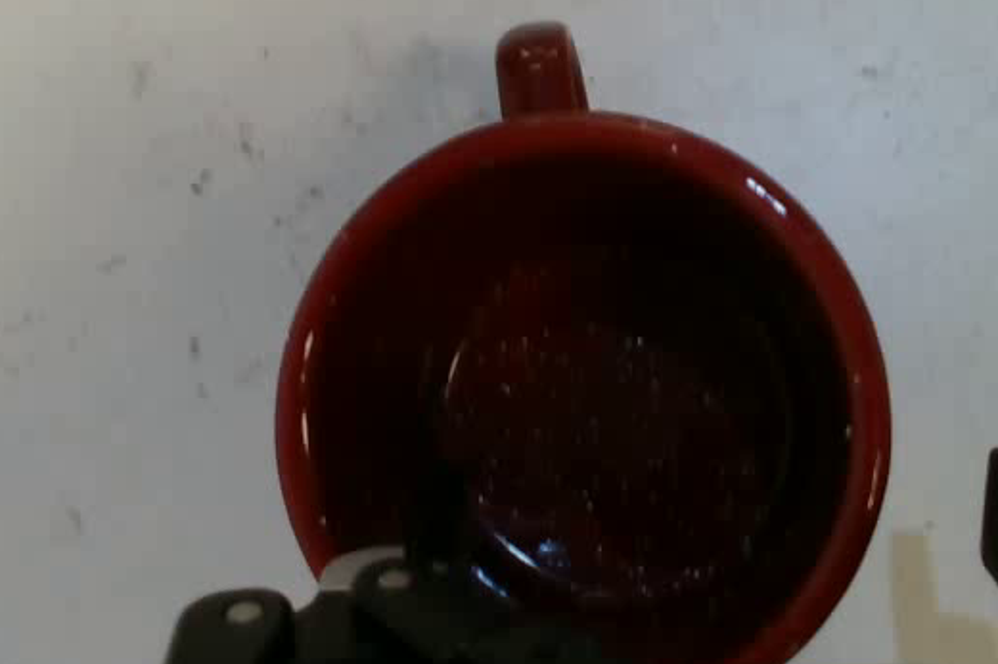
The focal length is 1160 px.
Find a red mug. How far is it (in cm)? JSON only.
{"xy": [583, 310], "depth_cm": 25.6}
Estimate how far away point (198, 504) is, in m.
0.285
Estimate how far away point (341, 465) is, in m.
0.205
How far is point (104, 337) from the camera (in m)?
0.294
